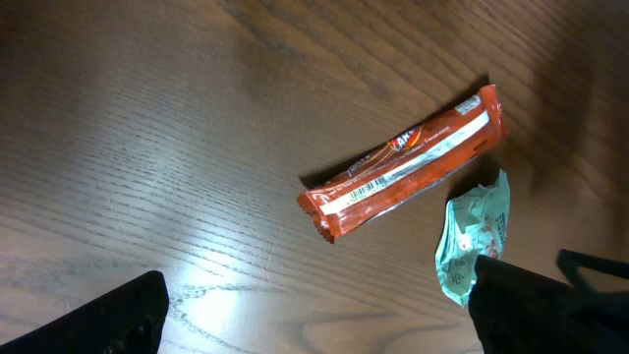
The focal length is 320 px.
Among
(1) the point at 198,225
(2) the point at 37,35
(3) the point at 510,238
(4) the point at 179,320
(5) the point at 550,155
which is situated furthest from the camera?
(3) the point at 510,238

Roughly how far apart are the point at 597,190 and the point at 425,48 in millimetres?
250

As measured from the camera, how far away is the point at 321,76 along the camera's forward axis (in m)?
0.23

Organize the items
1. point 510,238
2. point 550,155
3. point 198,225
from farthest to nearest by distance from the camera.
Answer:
1. point 510,238
2. point 550,155
3. point 198,225

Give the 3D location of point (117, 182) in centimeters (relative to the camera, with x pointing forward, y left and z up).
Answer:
(22.3, 14.1, -0.3)

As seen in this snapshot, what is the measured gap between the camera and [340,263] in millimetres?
285

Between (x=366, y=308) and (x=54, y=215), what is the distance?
0.875 feet

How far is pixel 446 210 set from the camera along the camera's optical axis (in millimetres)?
292

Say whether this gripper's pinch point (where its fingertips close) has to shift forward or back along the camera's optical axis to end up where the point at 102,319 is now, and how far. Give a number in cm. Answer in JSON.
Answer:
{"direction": "back", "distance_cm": 2.5}

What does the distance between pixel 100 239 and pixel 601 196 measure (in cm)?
46.8

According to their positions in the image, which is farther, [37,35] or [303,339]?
[303,339]

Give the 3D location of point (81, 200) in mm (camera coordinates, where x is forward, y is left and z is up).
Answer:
(222, 166, -16)

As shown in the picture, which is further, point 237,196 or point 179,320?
point 179,320

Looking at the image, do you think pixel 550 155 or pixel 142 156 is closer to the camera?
pixel 142 156

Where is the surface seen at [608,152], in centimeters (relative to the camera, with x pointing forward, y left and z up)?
(31.2, -28.9, 2.5)

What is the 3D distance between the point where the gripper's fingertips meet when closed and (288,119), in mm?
161

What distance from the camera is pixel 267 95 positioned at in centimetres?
22.7

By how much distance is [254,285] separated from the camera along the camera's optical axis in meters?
0.27

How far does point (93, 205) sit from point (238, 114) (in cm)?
12.1

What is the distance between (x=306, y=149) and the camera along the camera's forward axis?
0.24 m

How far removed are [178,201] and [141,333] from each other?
163 millimetres

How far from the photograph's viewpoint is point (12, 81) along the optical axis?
19.2 centimetres

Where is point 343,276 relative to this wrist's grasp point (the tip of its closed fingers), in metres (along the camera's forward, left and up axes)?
(0.195, -0.025, -0.056)

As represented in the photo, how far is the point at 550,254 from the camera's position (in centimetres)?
34.0

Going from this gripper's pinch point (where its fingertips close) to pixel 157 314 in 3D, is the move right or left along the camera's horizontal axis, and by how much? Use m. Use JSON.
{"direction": "left", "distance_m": 0.046}

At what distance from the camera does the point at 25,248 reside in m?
0.22

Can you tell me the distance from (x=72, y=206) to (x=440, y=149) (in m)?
0.27
